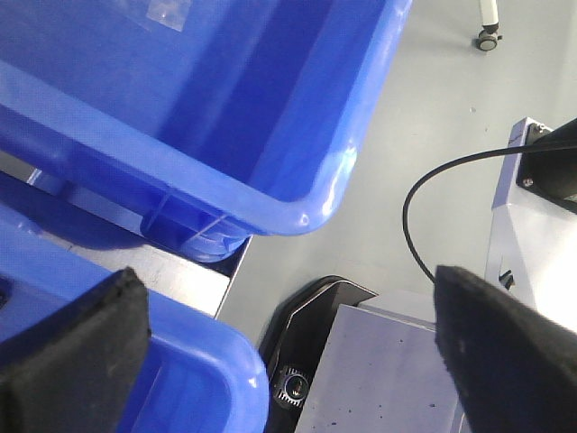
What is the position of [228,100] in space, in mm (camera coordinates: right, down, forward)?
(-52, -85, 384)

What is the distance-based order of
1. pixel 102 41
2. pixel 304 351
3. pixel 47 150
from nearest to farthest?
pixel 47 150
pixel 102 41
pixel 304 351

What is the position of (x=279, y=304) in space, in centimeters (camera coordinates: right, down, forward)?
(-2.5, 28.7, 120.5)

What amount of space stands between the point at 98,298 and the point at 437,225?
4.664ft

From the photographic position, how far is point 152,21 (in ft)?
1.22

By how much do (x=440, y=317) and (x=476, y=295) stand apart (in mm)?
21

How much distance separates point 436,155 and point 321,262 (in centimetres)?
56.2

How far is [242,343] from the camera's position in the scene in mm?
173

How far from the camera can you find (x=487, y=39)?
164.5 centimetres

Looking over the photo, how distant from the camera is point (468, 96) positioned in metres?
1.59

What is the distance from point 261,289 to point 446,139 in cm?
81.9

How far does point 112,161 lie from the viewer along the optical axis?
0.18 m

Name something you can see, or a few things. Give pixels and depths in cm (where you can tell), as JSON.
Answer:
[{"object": "thin black cable", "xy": [406, 211]}, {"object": "white caster wheel", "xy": [488, 35], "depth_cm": 164.0}]

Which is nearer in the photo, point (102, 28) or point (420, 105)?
point (102, 28)

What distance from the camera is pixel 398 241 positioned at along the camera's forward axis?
136.8 cm

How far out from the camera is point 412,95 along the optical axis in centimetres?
153.0

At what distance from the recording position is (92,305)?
0.09 m

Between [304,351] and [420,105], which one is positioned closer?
[304,351]
